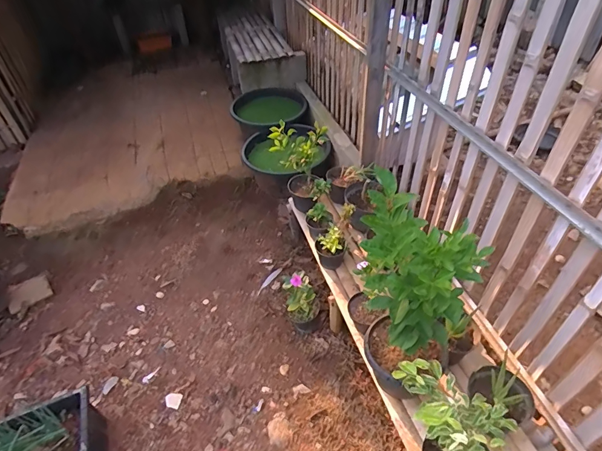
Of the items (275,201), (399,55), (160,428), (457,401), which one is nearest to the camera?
(457,401)

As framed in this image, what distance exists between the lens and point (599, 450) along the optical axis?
51.85 inches

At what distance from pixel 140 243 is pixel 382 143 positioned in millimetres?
1492

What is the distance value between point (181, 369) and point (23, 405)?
633 millimetres

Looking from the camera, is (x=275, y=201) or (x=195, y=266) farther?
(x=275, y=201)

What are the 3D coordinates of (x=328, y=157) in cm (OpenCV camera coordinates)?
(17.0, -41.6, 234.6)

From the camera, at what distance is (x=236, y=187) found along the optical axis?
8.230ft

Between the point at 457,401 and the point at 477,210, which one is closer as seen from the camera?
the point at 457,401

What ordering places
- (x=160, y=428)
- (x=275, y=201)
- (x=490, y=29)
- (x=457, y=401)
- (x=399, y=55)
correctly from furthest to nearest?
(x=275, y=201) → (x=399, y=55) → (x=160, y=428) → (x=490, y=29) → (x=457, y=401)

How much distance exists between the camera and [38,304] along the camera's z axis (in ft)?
6.482

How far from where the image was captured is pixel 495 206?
4.065 ft

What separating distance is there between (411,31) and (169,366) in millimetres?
1675

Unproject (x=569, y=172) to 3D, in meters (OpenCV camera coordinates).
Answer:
(0.661, -0.130, 0.946)

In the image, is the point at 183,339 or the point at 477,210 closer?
the point at 477,210

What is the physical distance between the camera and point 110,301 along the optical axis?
1.971 meters

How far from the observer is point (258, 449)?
1361 millimetres

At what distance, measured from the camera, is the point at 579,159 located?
0.915 meters

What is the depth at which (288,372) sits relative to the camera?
156.8 centimetres

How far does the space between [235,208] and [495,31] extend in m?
1.694

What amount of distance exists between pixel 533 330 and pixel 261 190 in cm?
166.4

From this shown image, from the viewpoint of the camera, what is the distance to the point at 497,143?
1.166m

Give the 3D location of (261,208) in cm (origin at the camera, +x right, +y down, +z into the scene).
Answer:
(-24.3, -10.6, 236.4)

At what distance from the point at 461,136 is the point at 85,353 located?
181.7 cm
